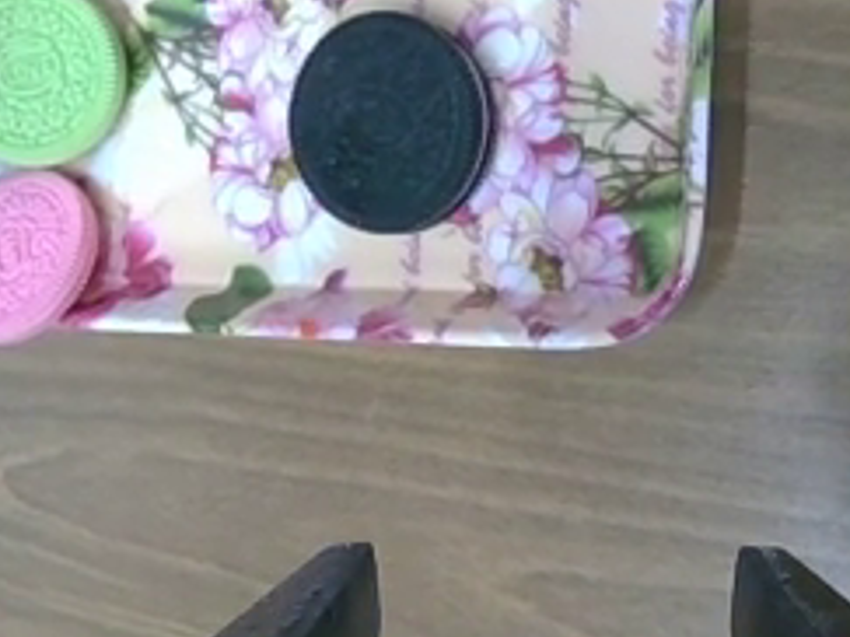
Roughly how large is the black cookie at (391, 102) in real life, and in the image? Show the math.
Real size: about 4.6 cm
Edge pixels: (391, 12), (391, 232)
Size in pixels = 232 - 12 = 220 px
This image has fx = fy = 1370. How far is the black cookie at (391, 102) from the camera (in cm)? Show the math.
Distance from the camera = focal length * real size / size in pixels = 1370 * 4.6 / 220 = 28.6 cm
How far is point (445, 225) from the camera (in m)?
0.30
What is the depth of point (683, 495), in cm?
28.5
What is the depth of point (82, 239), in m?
0.33
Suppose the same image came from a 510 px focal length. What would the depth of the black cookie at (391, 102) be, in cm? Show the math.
Distance from the camera = focal length * real size / size in pixels = 510 * 4.6 / 220 = 10.7 cm
